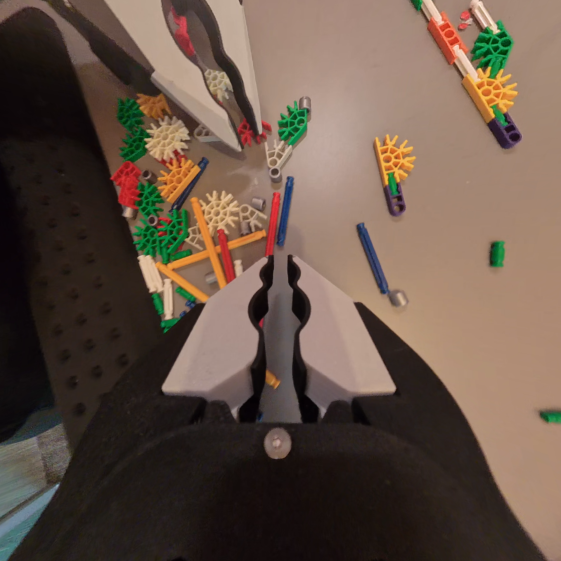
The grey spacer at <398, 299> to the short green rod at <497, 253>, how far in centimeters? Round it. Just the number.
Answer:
7
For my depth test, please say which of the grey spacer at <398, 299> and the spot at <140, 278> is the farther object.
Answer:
spot at <140, 278>
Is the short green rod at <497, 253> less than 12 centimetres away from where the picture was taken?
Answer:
no
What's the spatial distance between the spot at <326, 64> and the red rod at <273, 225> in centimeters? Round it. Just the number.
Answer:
14
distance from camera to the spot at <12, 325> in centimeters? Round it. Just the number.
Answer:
18
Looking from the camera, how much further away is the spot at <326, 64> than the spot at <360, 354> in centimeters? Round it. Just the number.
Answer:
12
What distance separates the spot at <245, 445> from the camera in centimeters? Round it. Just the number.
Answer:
5
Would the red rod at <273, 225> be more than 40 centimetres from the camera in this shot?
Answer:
no
